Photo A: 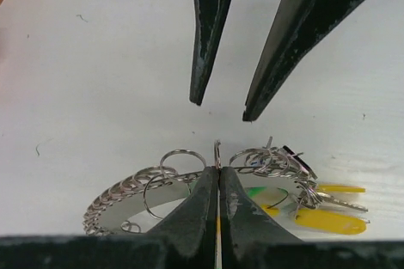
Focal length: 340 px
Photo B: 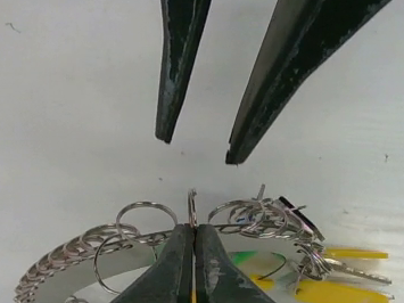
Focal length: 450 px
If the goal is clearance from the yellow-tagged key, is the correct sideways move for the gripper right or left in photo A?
Left
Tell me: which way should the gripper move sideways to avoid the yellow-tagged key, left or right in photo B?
Left
